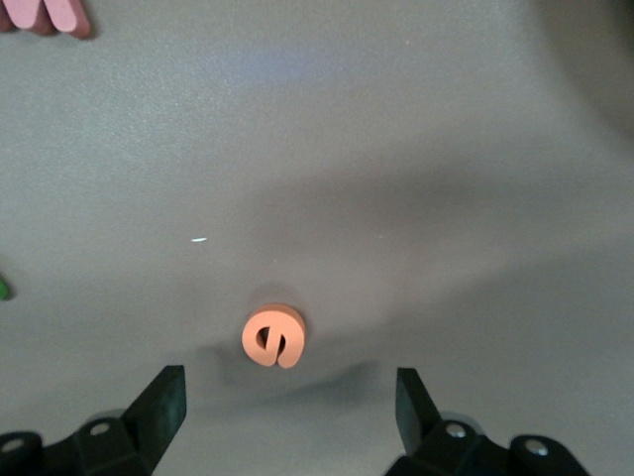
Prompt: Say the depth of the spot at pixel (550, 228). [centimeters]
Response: Maybe 15.2 centimeters.

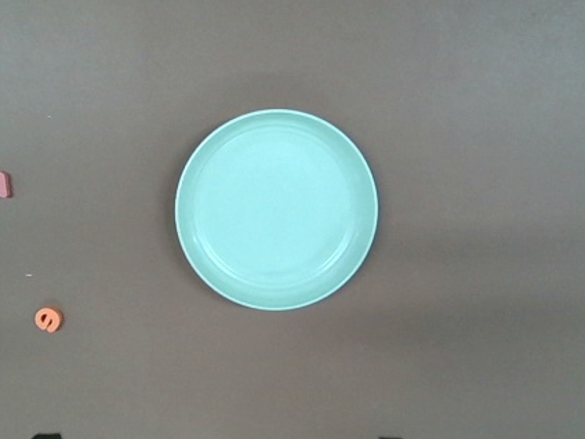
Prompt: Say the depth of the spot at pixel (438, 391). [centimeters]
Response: Maybe 60.0 centimeters.

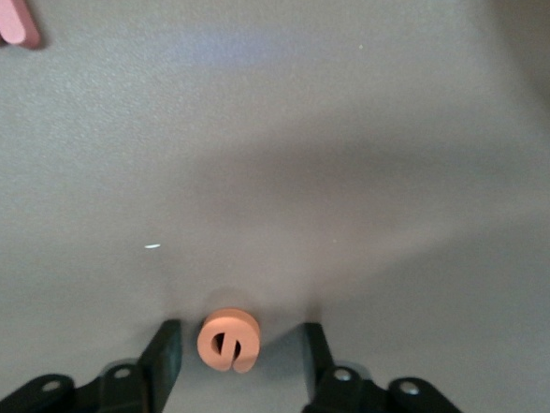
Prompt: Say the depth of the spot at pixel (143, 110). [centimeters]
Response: Maybe 13.3 centimeters.

